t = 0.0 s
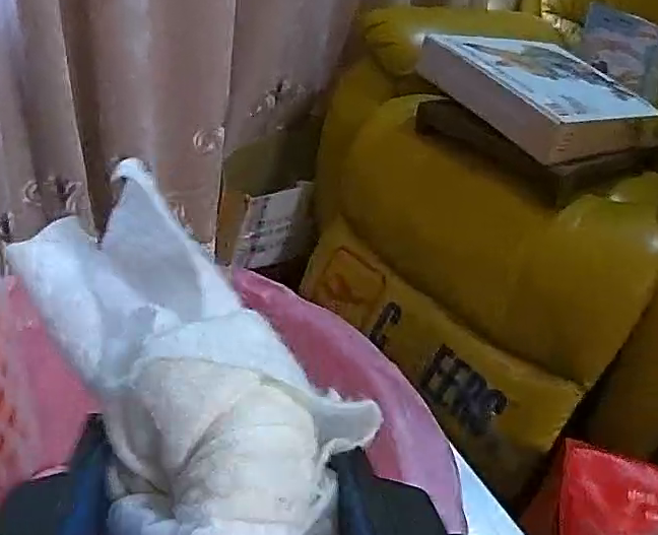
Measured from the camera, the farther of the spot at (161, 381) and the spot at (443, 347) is the spot at (443, 347).
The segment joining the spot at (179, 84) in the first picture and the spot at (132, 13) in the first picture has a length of 0.194 m.
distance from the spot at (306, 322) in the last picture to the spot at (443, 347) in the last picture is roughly 0.768 m
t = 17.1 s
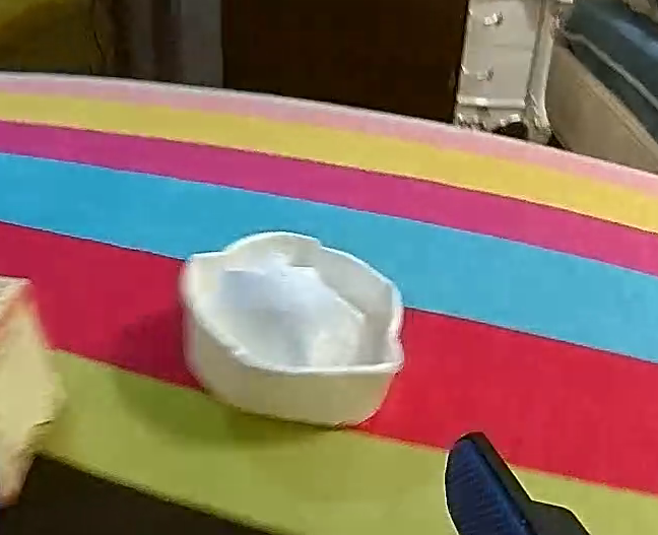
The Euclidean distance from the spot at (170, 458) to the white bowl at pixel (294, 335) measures 0.056 m.
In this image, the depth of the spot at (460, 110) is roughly 1.586 m.
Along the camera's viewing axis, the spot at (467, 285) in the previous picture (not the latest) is 0.967 m out.
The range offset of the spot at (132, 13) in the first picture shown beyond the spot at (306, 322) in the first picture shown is 0.604 m.
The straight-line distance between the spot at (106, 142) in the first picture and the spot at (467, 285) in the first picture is 0.626 m.
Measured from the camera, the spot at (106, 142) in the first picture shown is 0.971 m away.
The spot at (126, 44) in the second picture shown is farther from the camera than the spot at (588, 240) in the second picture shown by 1.322 m.
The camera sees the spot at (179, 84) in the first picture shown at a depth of 1.055 m.
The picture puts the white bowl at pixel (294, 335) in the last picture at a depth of 0.190 m.
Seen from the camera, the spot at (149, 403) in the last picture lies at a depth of 0.204 m.
